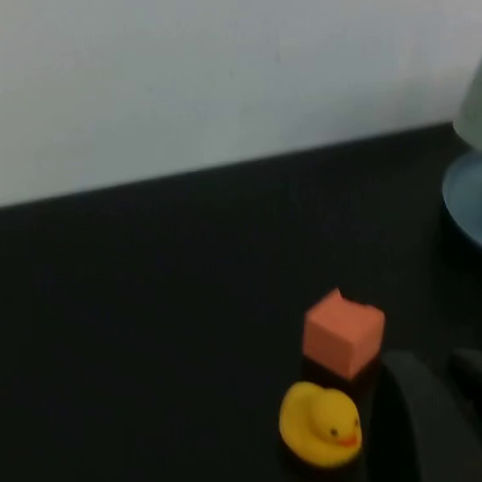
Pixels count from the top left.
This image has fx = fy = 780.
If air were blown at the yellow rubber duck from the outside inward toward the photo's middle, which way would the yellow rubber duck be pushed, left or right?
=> left
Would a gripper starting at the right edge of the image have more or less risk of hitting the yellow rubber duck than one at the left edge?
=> more
